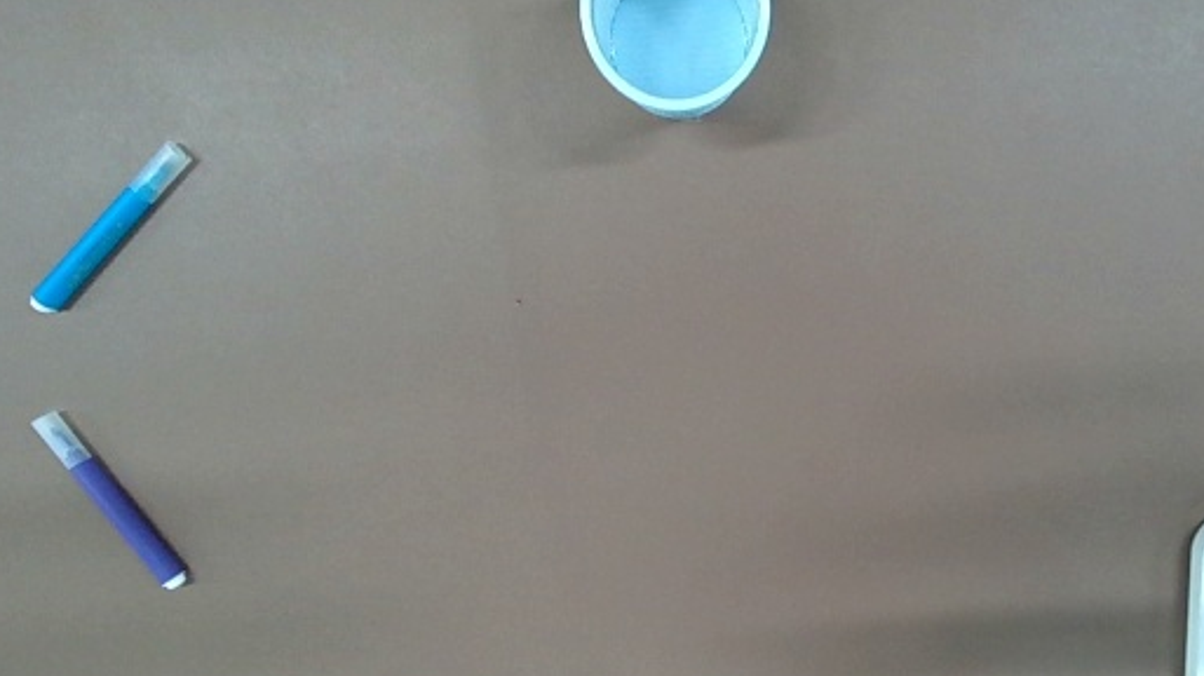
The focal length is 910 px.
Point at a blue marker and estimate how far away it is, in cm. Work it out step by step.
Pixel: (109, 231)
Edge pixels: (40, 311), (182, 148)
Apparent size = sqrt((182 - 40)^2 + (311 - 148)^2) = 216 px
True size ≈ 13.4 cm
Distance = focal length * true size / apparent size = 910 * 13.4 / 216 = 56.5 cm
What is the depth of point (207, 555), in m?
0.603
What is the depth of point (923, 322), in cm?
56.9
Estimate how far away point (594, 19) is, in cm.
43.6
